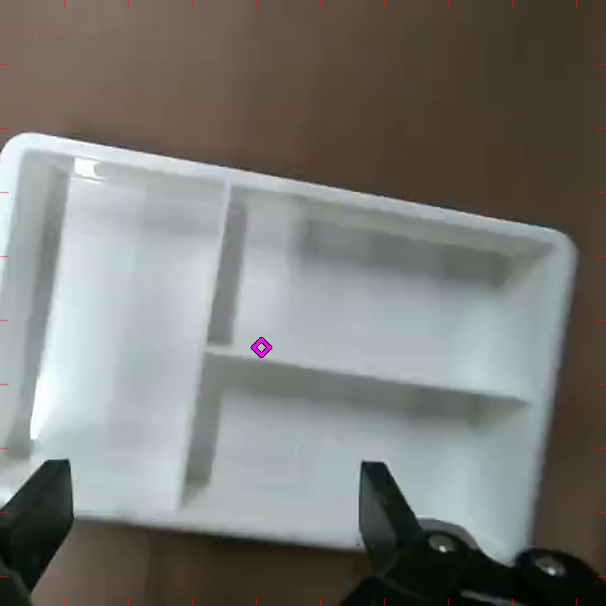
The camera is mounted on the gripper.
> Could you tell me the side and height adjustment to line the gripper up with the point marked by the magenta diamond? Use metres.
right 0.015, then up 0.024
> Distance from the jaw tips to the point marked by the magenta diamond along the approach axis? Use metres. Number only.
0.075
